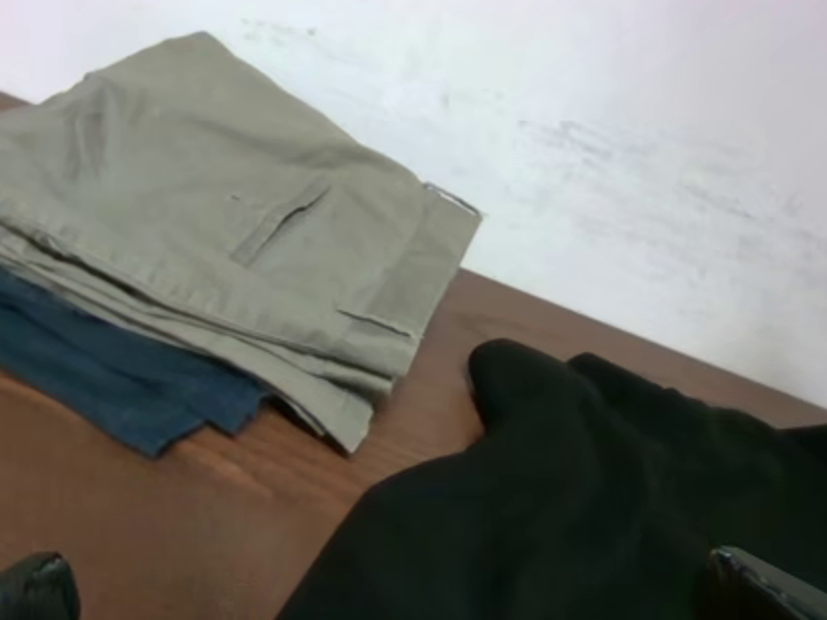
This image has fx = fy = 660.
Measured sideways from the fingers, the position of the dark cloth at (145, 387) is 4.7 inches left.
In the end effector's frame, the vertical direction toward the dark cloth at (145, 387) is down.
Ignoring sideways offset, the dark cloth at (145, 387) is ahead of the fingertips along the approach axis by 8.2 inches.
